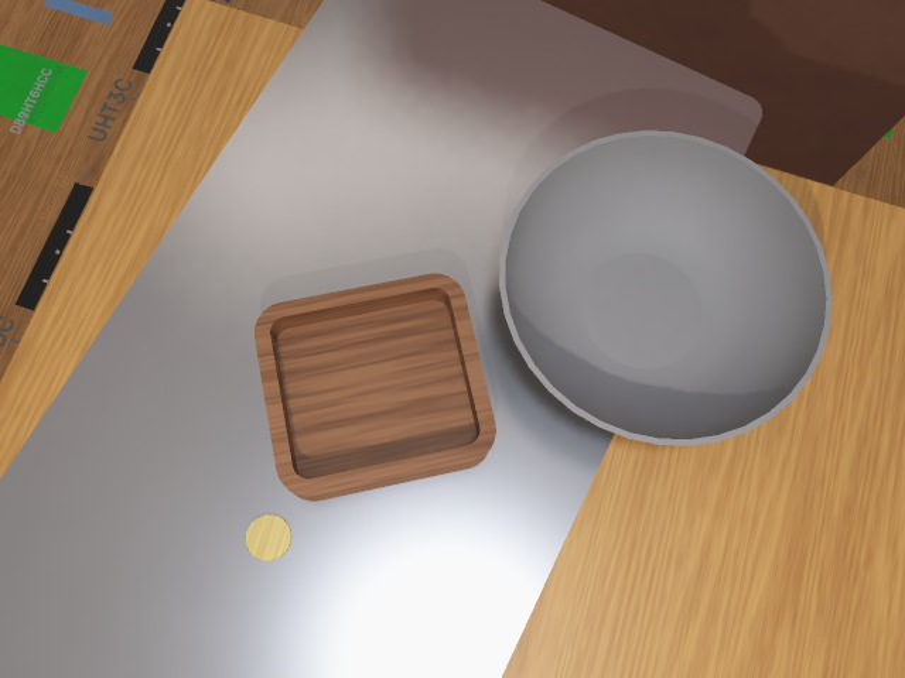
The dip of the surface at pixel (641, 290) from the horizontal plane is 0 degrees.
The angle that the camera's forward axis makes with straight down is 17 degrees.
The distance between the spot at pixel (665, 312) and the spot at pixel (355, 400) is 0.18 m.
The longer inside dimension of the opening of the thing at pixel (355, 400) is 0.09 m.
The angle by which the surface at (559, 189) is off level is 63 degrees.
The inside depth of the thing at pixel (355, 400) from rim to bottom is 0.02 m.
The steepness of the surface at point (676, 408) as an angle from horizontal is 42 degrees.
